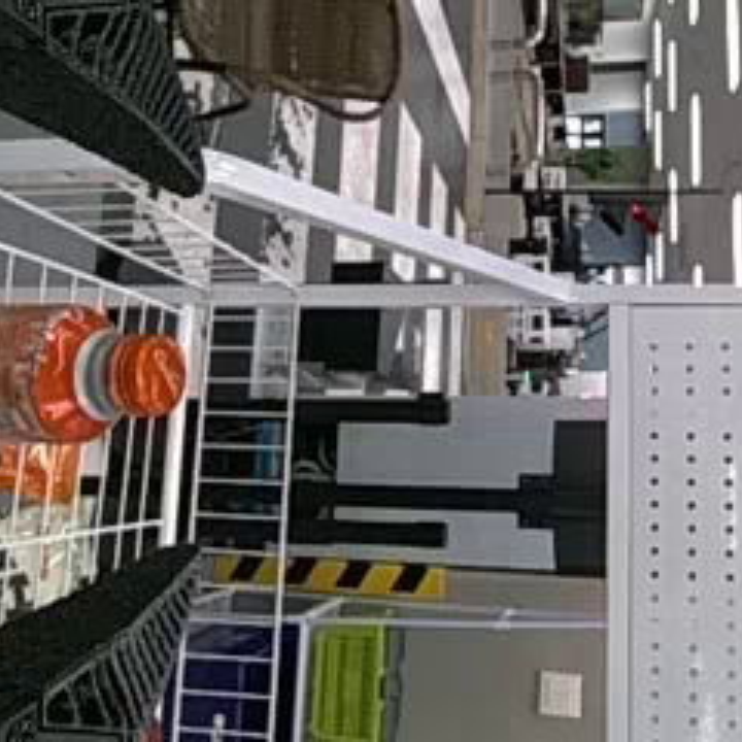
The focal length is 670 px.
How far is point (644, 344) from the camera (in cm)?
48.4
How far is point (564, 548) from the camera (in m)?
1.439
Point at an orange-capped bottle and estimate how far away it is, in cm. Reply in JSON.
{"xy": [29, 372], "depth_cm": 27.9}
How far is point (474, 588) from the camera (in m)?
2.072
